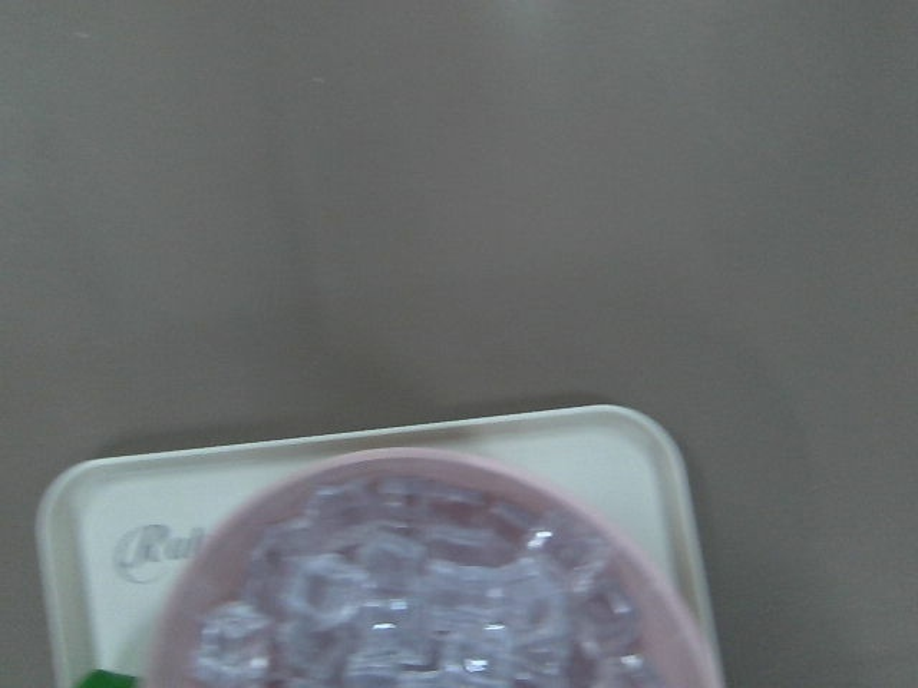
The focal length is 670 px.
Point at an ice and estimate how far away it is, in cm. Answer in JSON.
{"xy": [234, 651], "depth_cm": 26.1}
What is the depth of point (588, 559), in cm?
25.9
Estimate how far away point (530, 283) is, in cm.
32.8
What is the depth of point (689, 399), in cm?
32.2
